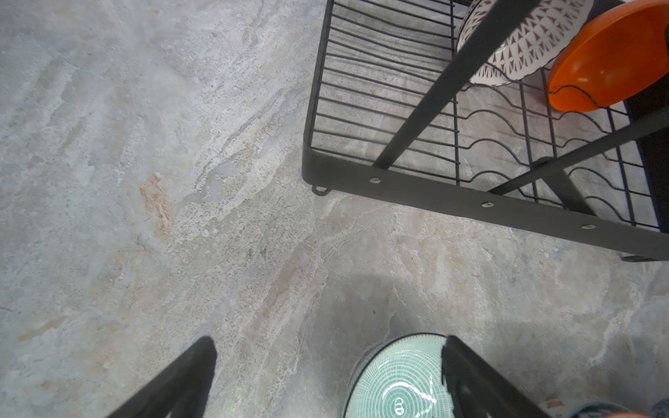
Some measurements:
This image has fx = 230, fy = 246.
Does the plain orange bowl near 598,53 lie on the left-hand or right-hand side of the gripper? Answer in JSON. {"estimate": "right"}
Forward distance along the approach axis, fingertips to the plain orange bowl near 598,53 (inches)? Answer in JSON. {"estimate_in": 10.1}
